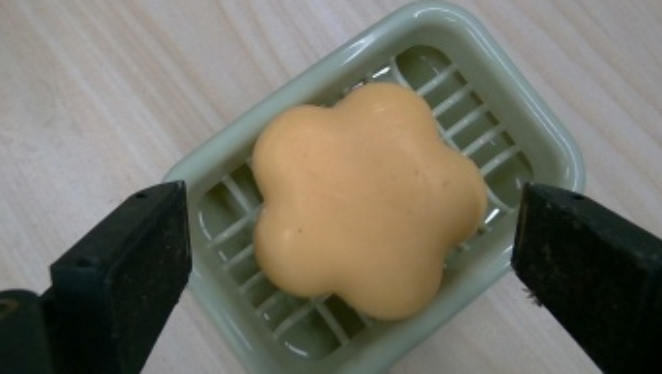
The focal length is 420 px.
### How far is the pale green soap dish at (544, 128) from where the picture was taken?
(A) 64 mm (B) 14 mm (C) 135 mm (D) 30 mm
(C)

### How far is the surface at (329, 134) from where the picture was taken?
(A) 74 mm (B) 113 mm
(B)

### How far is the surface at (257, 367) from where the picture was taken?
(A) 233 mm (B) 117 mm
(B)

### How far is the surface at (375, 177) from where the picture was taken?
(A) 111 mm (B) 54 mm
(A)

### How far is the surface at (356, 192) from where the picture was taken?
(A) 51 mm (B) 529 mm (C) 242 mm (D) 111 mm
(D)

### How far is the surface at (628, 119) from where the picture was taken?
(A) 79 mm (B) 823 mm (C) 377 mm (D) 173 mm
(D)

